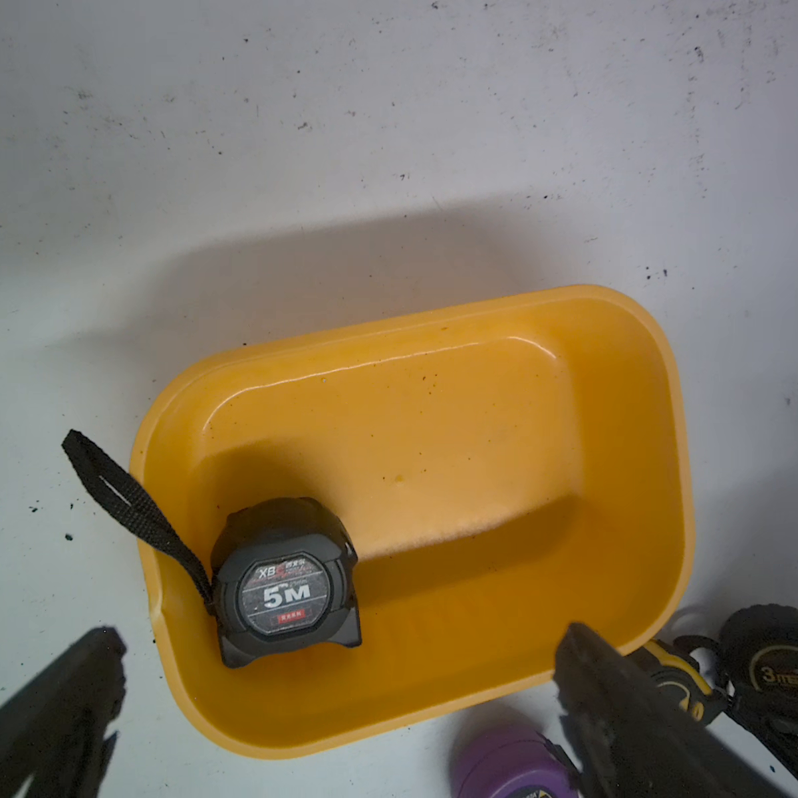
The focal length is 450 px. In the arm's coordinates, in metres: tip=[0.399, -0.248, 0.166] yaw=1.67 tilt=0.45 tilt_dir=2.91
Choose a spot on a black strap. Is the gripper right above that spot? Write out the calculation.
Black strap: pixel (110, 486)
Spot straight below the gripper: (297, 480)
Gap right in the picture ~ -0.074 m
Gap up in the picture ~ 0.015 m
Picture right, in the arm's axes = (cos(yaw), sin(yaw)) = (cos(1.67), sin(1.67)) = (-0.099, 0.995)
Picture up, in the arm's axes = (-sin(yaw), cos(yaw)) = (-0.995, -0.099)
Move = gap right * picture right + gap up * picture up = -0.074 * (-0.099, 0.995) + 0.015 * (-0.995, -0.099) = (-0.008, -0.075) m
Target = tip + move = (0.399, -0.248) + (-0.008, -0.075) = (0.391, -0.323) m
Length of the move = sqrt((-0.008)**2 + (-0.075)**2) = 0.075 m
Lined up (within 0.02 m)? 0.075 >= 0.02, so no
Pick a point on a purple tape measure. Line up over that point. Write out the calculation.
Purple tape measure: pixel (509, 766)
Spot straight below the gripper: (297, 480)
Gap right in the picture ~ 0.123 m
Gap up in the picture ~ -0.160 m
Picture right, in the arm's axes = (cos(yaw), sin(yaw)) = (cos(1.67), sin(1.67)) = (-0.099, 0.995)
Picture up, in the arm's axes = (-sin(yaw), cos(yaw)) = (-0.995, -0.099)
Move = gap right * picture right + gap up * picture up = 0.123 * (-0.099, 0.995) + (-0.160) * (-0.995, -0.099) = (0.147, 0.138) m
Target = tip + move = (0.399, -0.248) + (0.147, 0.138) = (0.546, -0.110) m
Length of the move = sqrt(0.147**2 + 0.138**2) = 0.202 m
Lined up to begin with (within 0.02 m)? 0.202 >= 0.02, so no
